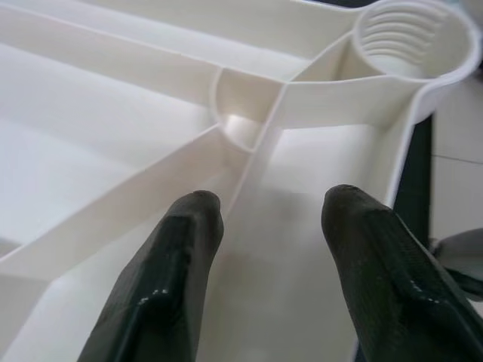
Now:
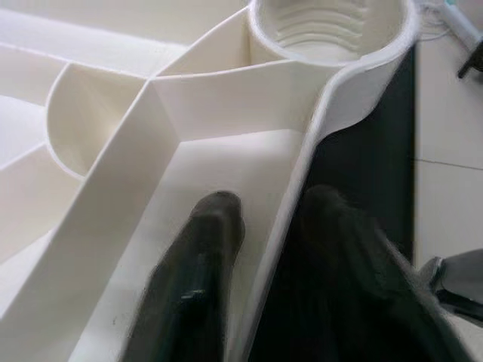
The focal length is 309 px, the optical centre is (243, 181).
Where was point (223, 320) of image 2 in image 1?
on the gripper
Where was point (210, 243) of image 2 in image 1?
on the gripper
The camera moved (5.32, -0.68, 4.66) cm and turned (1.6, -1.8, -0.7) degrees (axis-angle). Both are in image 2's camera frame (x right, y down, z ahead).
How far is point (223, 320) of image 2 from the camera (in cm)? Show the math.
In image 1: it moves with the camera, so can't triangulate
Depth by eye ≈ 6.6 cm
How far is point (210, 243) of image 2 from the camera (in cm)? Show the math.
In image 1: it moves with the camera, so can't triangulate
Depth by eye ≈ 7.0 cm
